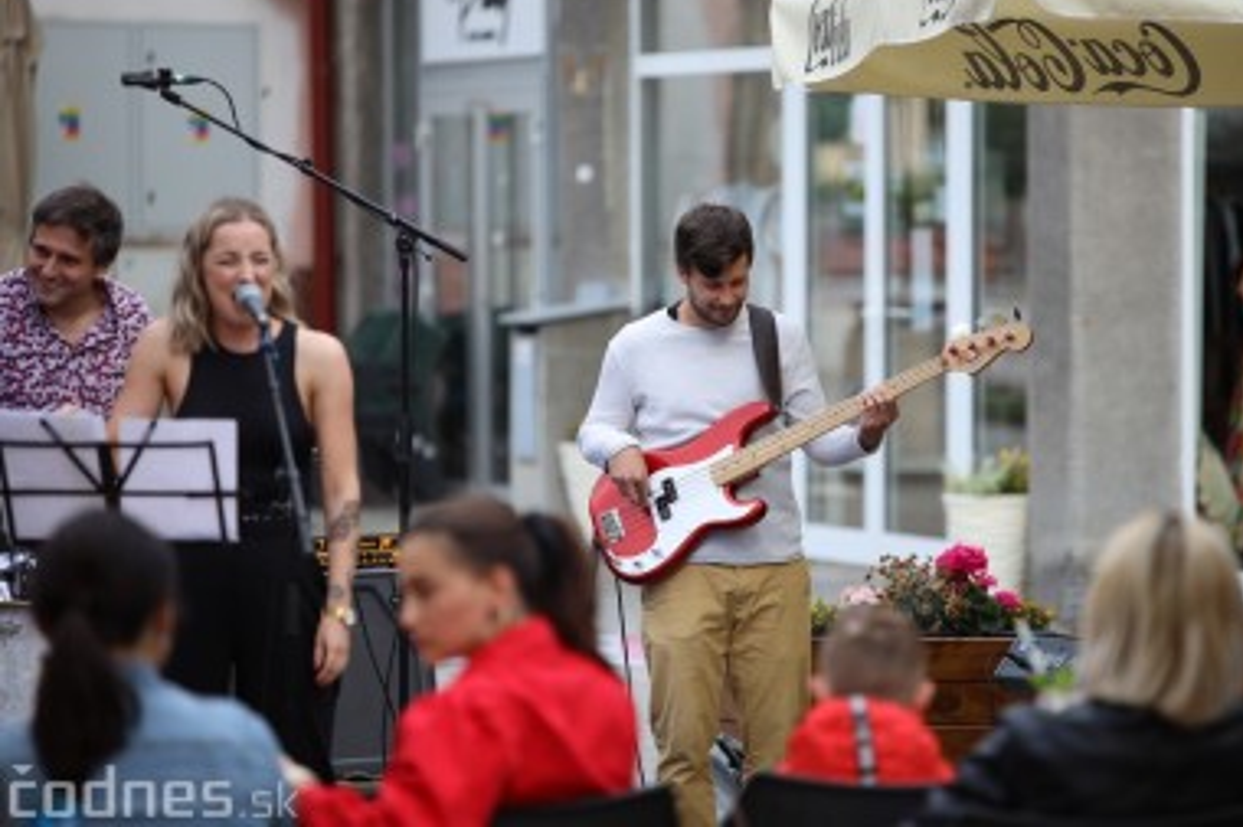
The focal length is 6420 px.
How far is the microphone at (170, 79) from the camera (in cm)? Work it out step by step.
Edge pixels: (119, 78), (207, 78)
Actual size across the line of sight ≈ 22.2 cm
Size in pixels = 207 - 119 = 88 px
Distance from the camera = focal length × actual size / size in pixels = 6420 × 22.2 / 88 = 1619.6 cm
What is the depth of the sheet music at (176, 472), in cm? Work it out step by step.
Edge pixels: (119, 480), (238, 480)
Actual size across the line of sight ≈ 24.6 cm
Size in pixels = 238 - 119 = 119 px
Distance from the camera = focal length × actual size / size in pixels = 6420 × 24.6 / 119 = 1327.2 cm
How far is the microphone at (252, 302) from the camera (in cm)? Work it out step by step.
Edge pixels: (237, 284), (270, 324)
Actual size across the line of sight ≈ 11.0 cm
Size in pixels = √((270 - 237)² + (324 - 284)²) = 52 px
Distance from the camera = focal length × actual size / size in pixels = 6420 × 11.0 / 52 = 1358.1 cm
